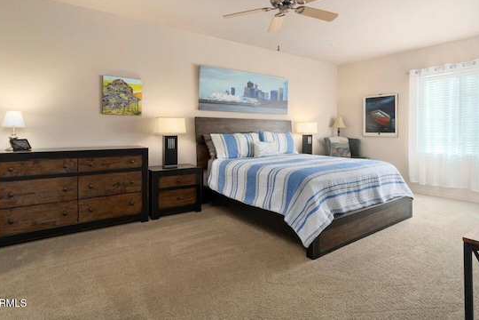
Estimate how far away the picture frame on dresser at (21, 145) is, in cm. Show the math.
Opposite edges: (10, 144), (30, 144)
True size ≈ 21.2 cm
Size in pixels = 30 − 10 = 20 px
Focal length ≈ 280 px
Depth = focal length × true size ÷ size in pixels = 280 × 21.2 ÷ 20 = 296.8 cm
